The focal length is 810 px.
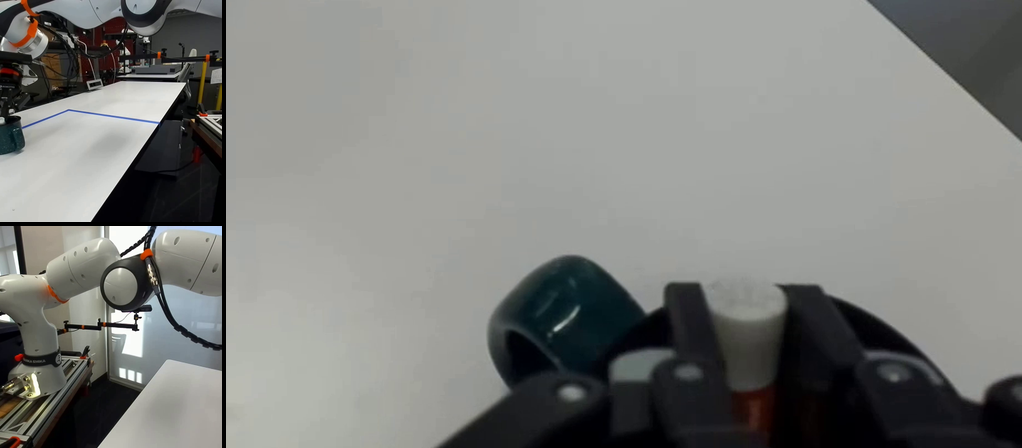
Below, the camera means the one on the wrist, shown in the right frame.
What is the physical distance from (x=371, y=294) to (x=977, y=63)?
110.3cm

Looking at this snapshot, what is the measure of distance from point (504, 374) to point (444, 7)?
15.0 centimetres

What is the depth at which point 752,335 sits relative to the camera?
0.166 m

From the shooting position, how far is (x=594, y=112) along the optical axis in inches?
12.00

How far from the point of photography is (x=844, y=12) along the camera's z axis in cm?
34.7

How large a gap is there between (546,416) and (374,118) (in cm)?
20.2

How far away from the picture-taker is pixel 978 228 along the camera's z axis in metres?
0.317

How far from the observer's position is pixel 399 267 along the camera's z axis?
267 mm

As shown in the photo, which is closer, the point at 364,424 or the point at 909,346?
the point at 909,346

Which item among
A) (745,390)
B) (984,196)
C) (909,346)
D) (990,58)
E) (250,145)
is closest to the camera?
(745,390)

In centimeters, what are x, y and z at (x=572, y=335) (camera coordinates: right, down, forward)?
(-1.2, 2.6, 18.9)

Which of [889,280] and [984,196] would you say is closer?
[889,280]

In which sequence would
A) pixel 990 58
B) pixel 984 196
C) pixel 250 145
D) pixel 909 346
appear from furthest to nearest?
1. pixel 990 58
2. pixel 984 196
3. pixel 250 145
4. pixel 909 346

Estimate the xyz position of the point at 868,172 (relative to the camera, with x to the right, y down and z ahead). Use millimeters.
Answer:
(94, -20, 317)

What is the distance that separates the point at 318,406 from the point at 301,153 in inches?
3.48

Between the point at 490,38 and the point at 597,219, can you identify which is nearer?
the point at 597,219

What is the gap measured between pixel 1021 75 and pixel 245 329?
44.40 inches

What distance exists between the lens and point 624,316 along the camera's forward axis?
0.189 m

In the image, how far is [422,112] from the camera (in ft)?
0.955

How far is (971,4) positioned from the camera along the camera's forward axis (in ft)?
3.664

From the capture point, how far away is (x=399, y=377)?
0.252 metres

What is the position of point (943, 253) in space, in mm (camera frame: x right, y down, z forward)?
(119, 11, 309)
